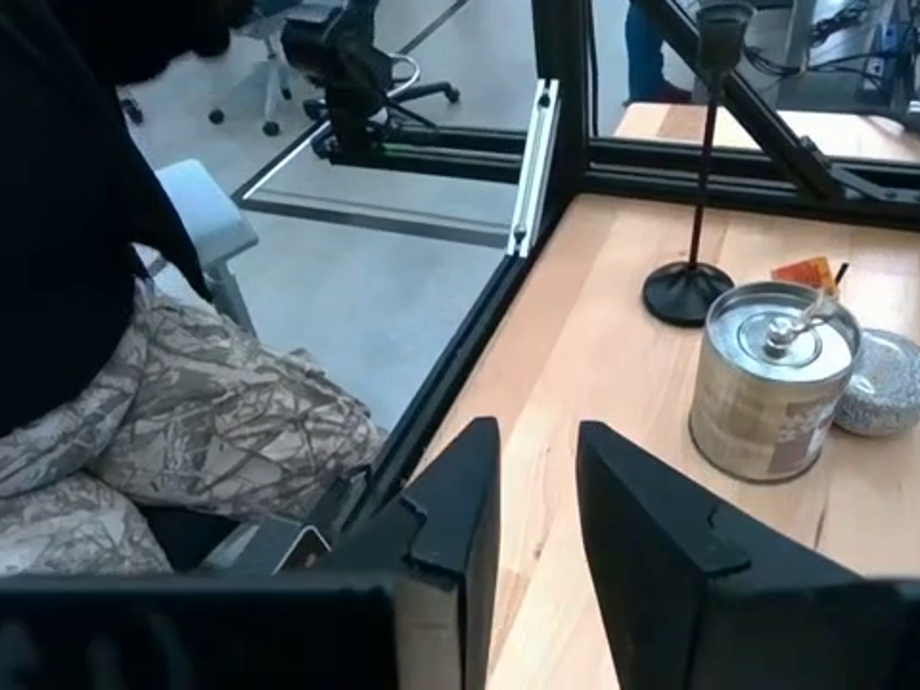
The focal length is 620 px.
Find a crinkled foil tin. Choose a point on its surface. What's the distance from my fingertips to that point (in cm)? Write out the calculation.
Where the fingertips would meet: at (547, 447), depth ≈ 10.9 cm
Crinkled foil tin: at (882, 380), depth ≈ 34.5 cm
Forward = object depth − fingertip depth = 34.5 − 10.9 = 23.6 cm
Right of the fingertips ≈ 21.1 cm
Down from the fingertips ≈ 0.3 cm
Total distance = √(forward² + right² + down²) = √(23.6² + 21.1² + 0.3²) = 31.7 cm
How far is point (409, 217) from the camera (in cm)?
215.5
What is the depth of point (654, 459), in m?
0.088
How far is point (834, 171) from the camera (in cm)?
48.8
